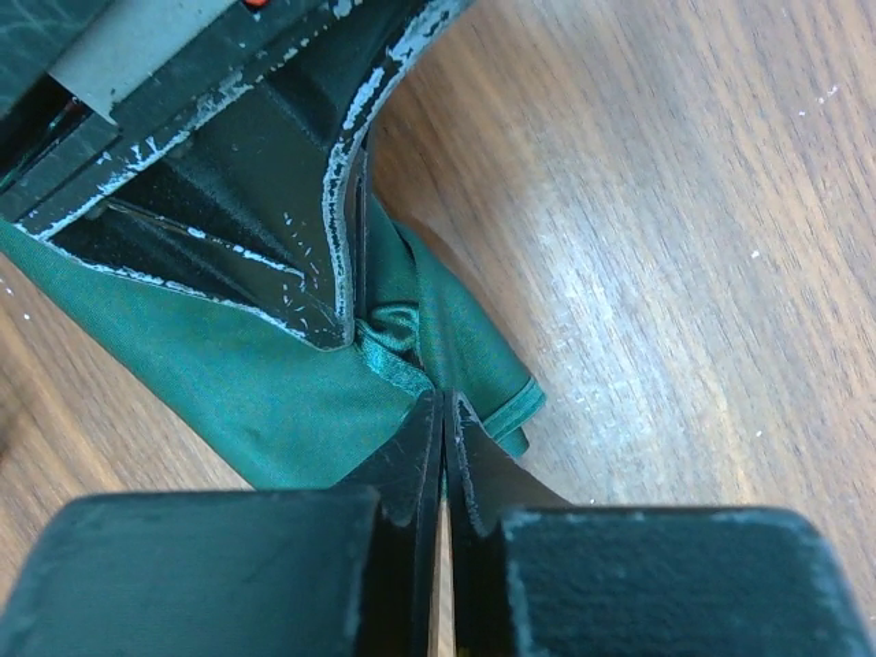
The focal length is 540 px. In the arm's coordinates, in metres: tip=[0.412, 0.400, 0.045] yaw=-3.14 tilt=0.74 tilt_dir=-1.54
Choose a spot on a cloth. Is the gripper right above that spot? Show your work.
Cloth: at (293, 414)
Where the gripper would land: (446, 380)
Error right in the image ≈ -0.047 m
Error up in the image ≈ -0.008 m
Image right, in the arm's axes = (cos(yaw), sin(yaw)) = (cos(-3.14), sin(-3.14)) = (-1.000, -0.002)
Image up, in the arm's axes = (-sin(yaw), cos(yaw)) = (0.002, -1.000)
Move = error right · image right + error up · image up = -0.047 · (-1.000, -0.002) + (-0.008) · (0.002, -1.000) = (0.047, 0.008) m
Target = tip + move = (0.412, 0.400) + (0.047, 0.008) = (0.459, 0.408) m
Distance to move = √(0.047² + 0.008²) = 0.048 m
Lined up (within 0.02 m)? 0.048 ≥ 0.02, so no
